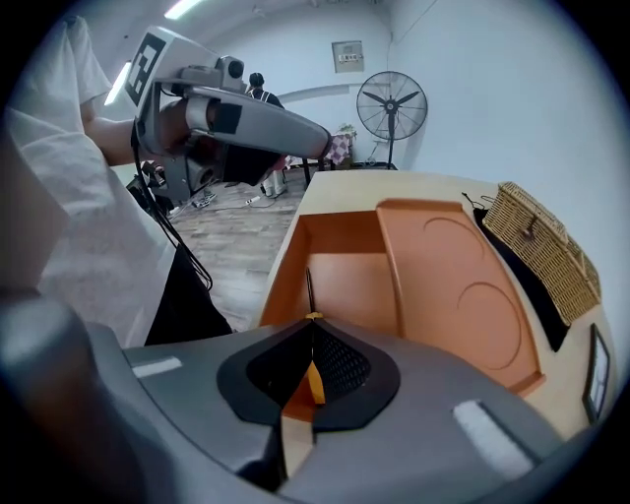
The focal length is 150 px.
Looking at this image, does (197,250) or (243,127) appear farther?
(197,250)

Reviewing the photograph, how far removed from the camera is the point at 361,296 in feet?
0.597

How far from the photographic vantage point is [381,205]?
0.639 ft

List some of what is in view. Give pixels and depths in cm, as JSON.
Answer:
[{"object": "screwdriver", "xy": [309, 293], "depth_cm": 19.9}, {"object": "orange box", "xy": [340, 235], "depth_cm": 24.8}]

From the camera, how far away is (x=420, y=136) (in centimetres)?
124.3

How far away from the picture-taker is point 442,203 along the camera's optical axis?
17.3 centimetres

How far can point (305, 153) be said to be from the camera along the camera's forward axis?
0.291 ft

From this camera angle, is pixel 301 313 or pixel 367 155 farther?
pixel 367 155

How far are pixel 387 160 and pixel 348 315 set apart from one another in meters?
3.100

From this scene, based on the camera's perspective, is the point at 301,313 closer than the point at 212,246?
Yes

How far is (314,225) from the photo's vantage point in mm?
243

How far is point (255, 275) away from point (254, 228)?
65.1cm

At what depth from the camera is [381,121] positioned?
4.602 feet

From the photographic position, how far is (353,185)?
415mm

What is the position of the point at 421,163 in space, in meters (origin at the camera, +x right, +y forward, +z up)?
(1.223, 1.369, 0.955)

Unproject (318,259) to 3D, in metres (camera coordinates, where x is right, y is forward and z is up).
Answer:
(0.005, 0.236, -0.020)

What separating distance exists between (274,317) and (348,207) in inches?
11.09

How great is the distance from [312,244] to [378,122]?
206.4cm
